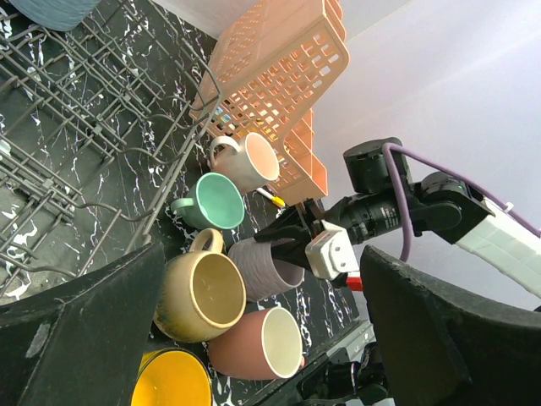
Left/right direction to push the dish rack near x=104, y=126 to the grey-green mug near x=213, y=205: right.
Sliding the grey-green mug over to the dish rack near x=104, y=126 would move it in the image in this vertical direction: up.
